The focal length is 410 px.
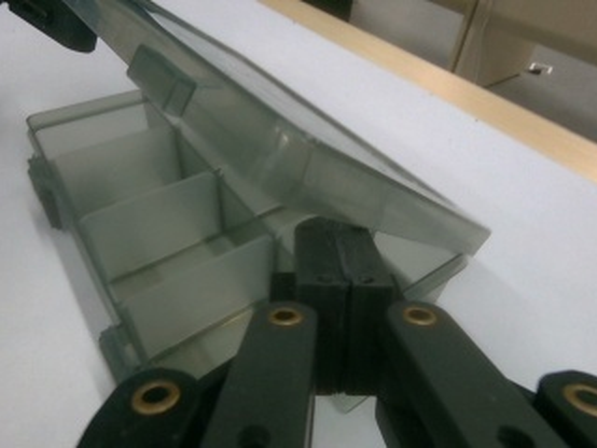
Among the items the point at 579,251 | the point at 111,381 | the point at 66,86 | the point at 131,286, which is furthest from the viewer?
the point at 66,86

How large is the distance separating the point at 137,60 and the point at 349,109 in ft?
0.765

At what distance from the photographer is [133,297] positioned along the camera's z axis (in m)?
0.133

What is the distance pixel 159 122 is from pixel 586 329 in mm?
244

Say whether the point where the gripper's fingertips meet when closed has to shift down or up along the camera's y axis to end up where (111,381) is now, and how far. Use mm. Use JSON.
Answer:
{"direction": "down", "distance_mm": 56}

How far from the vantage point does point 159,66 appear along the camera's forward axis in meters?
0.103

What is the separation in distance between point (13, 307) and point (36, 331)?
1.9cm

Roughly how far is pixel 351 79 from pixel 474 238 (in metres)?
0.231

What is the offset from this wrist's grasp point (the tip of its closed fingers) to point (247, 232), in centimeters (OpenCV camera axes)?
(-3.0, -0.3, 7.5)

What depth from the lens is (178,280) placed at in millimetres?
141

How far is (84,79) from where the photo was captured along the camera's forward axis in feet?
1.083

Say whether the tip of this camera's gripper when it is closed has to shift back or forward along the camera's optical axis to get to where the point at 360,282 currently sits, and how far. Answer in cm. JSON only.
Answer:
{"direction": "back", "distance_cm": 3.7}

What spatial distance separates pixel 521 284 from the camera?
20.8cm

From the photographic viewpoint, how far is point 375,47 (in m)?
0.475

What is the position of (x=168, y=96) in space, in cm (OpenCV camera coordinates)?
(-3.1, -3.1, 9.7)

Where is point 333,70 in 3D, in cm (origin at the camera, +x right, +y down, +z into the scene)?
(3.2, -14.2, 37.4)

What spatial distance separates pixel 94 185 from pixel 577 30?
5.262ft

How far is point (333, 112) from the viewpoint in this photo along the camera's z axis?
319mm

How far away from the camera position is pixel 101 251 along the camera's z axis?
0.569ft

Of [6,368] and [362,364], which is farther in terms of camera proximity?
[6,368]

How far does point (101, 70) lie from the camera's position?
342mm

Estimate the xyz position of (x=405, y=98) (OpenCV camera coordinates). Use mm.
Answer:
(90, -106, 342)

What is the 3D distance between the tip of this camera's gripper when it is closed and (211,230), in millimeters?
109

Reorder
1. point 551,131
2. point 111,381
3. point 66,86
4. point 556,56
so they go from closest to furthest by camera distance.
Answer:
point 111,381 → point 66,86 → point 551,131 → point 556,56

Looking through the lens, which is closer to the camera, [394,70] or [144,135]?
[144,135]

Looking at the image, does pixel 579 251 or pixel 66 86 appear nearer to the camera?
pixel 579 251

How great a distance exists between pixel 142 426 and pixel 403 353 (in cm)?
3.8
